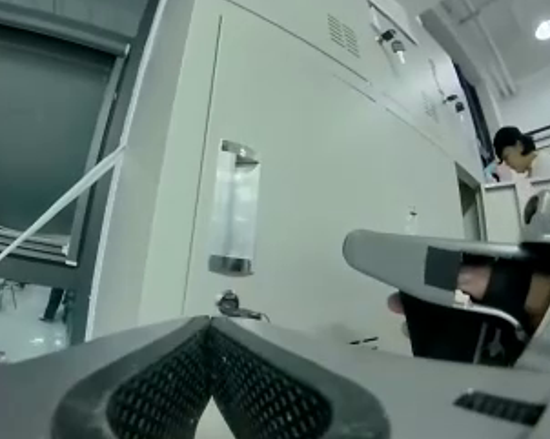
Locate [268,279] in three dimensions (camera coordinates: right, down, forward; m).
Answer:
(-0.005, 0.050, 0.232)

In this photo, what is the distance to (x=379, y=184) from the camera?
35.9 centimetres

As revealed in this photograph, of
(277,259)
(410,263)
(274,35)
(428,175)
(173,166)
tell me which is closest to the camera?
(410,263)

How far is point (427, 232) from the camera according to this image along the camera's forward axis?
1.436 ft

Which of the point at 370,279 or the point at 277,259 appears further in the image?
the point at 370,279

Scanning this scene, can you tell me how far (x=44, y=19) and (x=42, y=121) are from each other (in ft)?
1.335

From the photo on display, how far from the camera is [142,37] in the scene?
0.841 m

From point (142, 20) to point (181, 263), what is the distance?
1214 mm

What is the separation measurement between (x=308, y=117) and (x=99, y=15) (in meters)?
1.255

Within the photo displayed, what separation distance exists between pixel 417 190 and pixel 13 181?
42.37 inches

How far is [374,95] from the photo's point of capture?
0.395m

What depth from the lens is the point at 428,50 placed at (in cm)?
68.4

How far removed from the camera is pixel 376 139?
373 millimetres

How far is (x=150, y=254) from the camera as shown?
0.172 metres

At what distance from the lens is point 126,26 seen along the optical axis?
36.28 inches

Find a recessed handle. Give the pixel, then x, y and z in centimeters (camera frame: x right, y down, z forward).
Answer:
(237, 210), at (-2.9, -0.7, 21.9)

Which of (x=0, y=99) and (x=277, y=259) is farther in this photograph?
(x=0, y=99)

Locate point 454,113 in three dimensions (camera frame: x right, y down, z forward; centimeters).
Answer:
(50.4, -27.0, 68.7)
